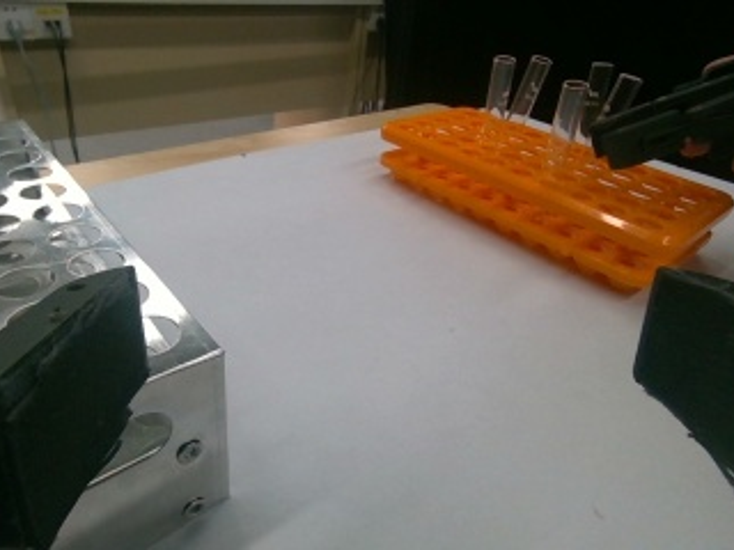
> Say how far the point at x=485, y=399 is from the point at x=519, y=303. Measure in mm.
Roughly 90 mm in a straight line.
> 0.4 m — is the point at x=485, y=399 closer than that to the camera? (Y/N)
Y
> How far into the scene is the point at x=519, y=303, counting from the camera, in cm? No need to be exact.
That's 31 cm.
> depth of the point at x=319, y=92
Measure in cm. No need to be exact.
About 185 cm from the camera.
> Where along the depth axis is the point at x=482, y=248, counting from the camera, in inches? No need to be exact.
14 in, roughly.
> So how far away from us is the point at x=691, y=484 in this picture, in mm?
It's 215 mm away.
